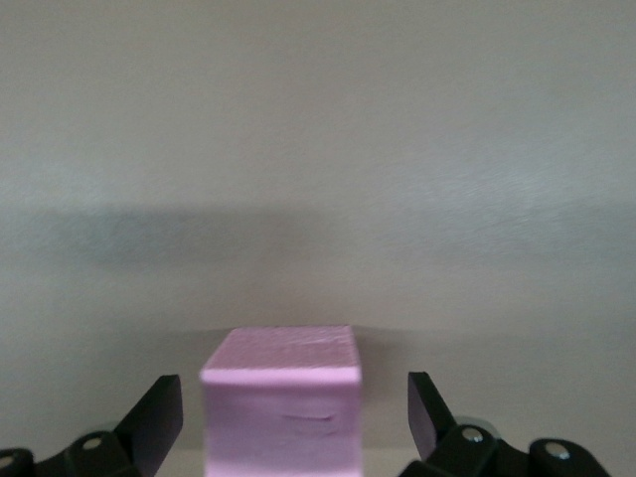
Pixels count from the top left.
**Check the distance from my fingertips to the small matte pink foam cube. In centimetres, please. Just the number.**
2.3

